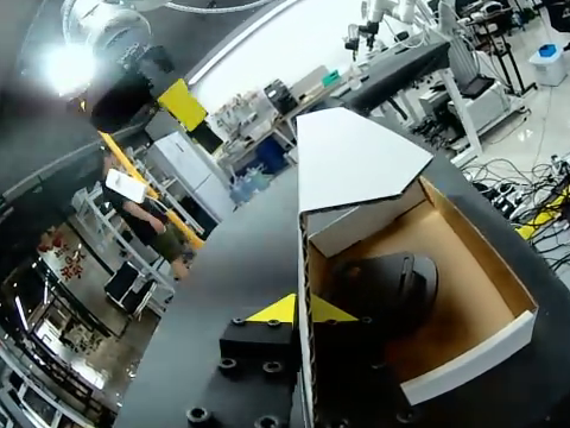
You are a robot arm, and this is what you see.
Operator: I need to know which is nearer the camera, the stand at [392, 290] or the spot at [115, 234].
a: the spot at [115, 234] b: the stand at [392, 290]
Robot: b: the stand at [392, 290]
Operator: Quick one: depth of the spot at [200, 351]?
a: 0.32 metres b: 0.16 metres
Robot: a: 0.32 metres
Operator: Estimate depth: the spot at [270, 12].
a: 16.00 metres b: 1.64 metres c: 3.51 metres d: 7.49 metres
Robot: c: 3.51 metres
